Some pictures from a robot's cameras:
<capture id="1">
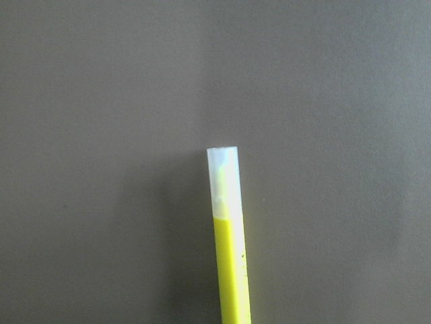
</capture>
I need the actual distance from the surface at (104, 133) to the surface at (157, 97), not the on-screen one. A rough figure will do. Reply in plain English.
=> 0.03 meters or so.
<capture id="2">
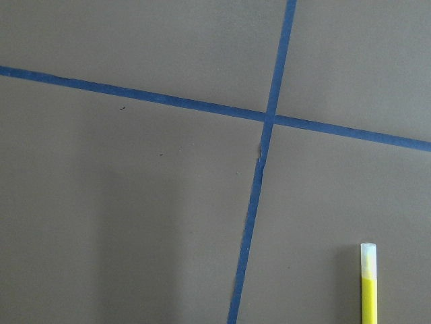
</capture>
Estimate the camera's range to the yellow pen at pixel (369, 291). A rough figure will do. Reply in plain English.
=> Around 0.33 meters.
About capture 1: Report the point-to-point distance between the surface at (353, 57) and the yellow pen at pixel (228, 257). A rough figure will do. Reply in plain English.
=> That's roughly 0.12 meters.
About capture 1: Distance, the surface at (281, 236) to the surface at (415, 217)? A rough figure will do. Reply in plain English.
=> Best guess: 0.08 meters.
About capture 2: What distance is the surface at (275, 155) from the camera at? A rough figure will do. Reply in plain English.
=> 0.34 meters.
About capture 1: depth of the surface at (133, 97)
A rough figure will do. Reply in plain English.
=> Looks like 0.16 meters.
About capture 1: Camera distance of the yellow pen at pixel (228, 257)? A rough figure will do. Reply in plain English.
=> Looks like 0.16 meters.
